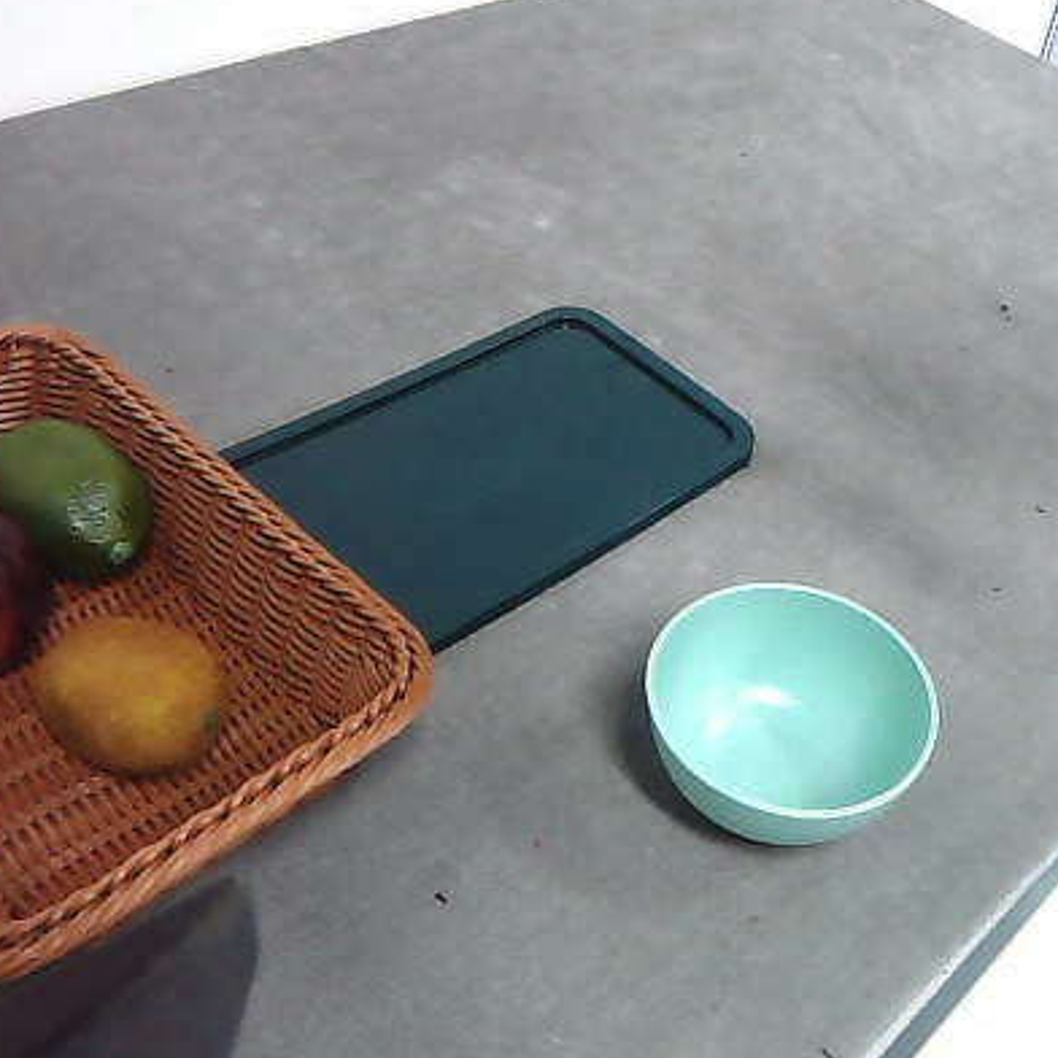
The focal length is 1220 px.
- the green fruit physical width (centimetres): 5
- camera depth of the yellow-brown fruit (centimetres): 44
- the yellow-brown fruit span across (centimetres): 7
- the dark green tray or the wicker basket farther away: dark green tray
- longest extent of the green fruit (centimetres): 7
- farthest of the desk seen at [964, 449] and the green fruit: desk
